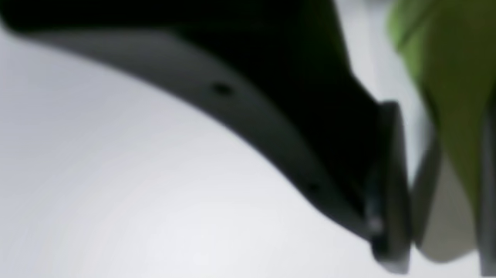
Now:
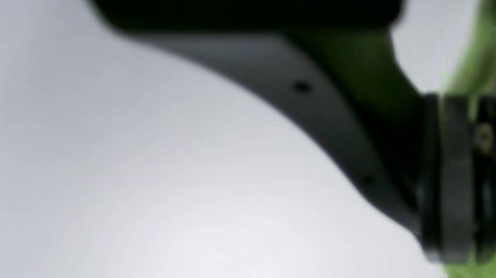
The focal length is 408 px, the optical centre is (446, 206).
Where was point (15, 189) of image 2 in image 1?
out of view
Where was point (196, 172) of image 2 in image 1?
[106, 126]
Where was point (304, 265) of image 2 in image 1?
[303, 252]
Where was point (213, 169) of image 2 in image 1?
[131, 118]
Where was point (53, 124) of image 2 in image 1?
out of view
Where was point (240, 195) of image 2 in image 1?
[183, 156]
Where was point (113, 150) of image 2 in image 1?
out of view
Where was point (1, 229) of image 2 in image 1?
out of view
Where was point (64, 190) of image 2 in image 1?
out of view
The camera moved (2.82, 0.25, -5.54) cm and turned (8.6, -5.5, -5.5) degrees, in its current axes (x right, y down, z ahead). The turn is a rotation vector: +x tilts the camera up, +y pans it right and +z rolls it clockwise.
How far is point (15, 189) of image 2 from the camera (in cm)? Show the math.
Same point in image 1: out of view, so can't triangulate
Estimated depth ≈ 19.7 cm
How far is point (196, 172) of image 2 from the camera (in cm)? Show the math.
Same point in image 1: (106, 126)
Lens distortion: too large to triangulate
Estimated depth ≈ 18.7 cm
